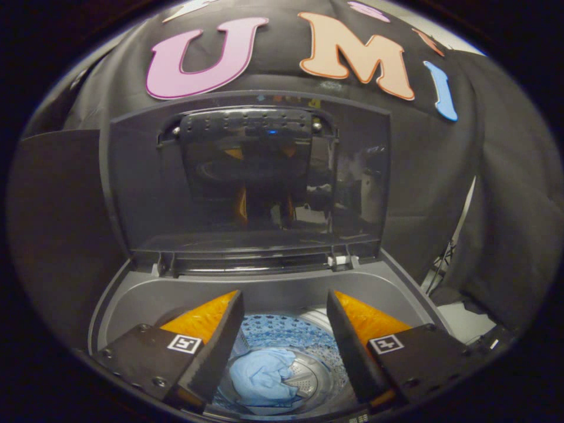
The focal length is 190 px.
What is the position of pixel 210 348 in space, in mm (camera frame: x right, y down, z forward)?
(-37, 77, 66)

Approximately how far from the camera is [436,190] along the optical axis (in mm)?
444

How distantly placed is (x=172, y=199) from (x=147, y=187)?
0.037m

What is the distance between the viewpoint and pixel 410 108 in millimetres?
335

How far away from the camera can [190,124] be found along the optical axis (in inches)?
6.19

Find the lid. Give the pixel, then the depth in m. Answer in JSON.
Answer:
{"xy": [145, 188], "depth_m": 0.181}

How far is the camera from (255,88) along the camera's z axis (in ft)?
0.984

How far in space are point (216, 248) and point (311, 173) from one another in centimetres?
14.9

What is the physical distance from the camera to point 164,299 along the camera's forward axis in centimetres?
18.4

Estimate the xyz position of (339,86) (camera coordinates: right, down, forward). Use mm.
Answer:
(115, -304, 308)

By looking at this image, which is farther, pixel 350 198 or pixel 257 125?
pixel 350 198

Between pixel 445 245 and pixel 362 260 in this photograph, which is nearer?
pixel 362 260

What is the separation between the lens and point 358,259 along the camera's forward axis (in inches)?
9.12

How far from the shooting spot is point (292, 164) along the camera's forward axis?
18.8cm

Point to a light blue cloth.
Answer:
(262,376)

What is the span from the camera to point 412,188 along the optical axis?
431 millimetres

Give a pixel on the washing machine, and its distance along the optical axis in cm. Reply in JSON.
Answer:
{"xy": [269, 294], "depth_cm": 21.1}

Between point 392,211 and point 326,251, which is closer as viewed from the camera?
point 326,251

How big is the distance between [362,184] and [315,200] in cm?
5.8

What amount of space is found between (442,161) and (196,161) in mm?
620
